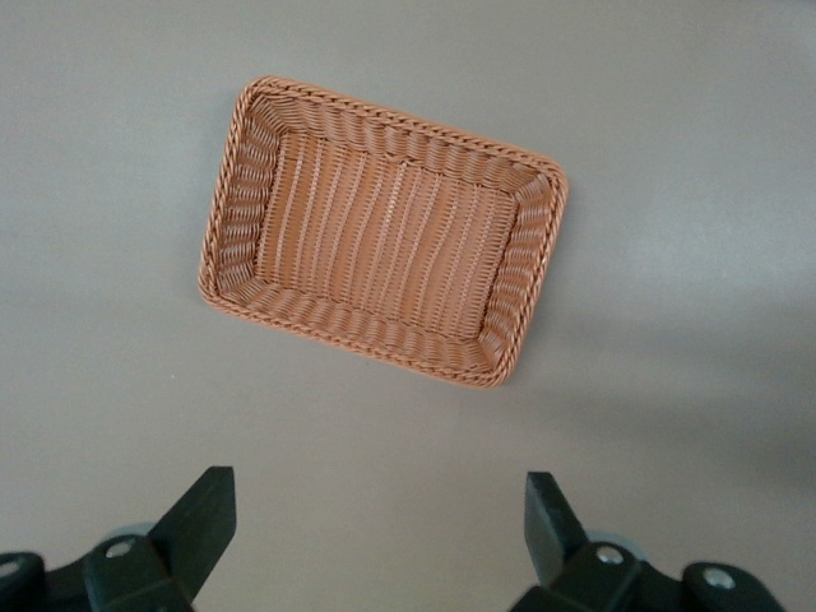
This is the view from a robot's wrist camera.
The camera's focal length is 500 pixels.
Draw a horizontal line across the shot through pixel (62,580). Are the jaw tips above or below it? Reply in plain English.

In the shot, the jaw tips are above pixel (62,580).

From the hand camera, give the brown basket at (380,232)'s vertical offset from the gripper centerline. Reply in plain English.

It's 116 mm up.

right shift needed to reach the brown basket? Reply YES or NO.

NO.

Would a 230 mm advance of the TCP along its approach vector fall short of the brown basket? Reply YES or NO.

YES.

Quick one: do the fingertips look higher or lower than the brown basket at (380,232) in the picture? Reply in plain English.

In the picture, the fingertips appear lower than the brown basket at (380,232).

